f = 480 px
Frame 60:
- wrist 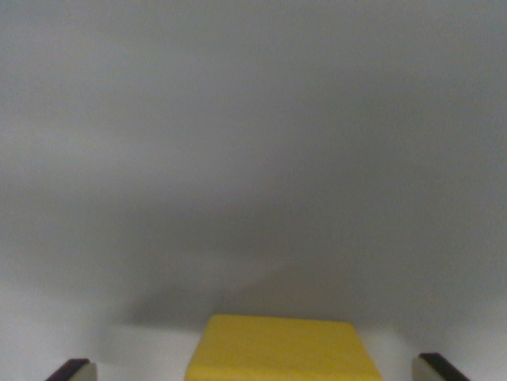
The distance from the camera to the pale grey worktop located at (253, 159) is 145 mm.
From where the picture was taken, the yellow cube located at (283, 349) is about 121 mm away.
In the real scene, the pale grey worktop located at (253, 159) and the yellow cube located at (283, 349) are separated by 55 mm, point to point.
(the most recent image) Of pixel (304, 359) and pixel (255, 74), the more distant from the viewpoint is pixel (255, 74).
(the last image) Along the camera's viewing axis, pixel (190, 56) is 143 mm out.
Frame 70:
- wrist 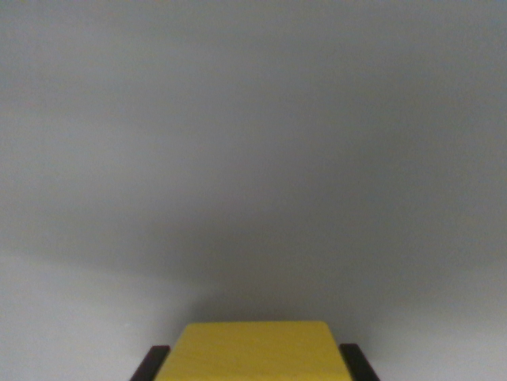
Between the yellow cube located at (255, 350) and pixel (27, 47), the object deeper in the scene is pixel (27, 47).
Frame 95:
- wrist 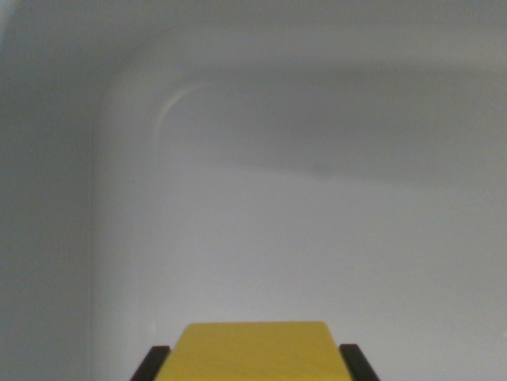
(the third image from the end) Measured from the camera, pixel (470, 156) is 144 mm away.
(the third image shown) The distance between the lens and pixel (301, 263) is 322 mm.
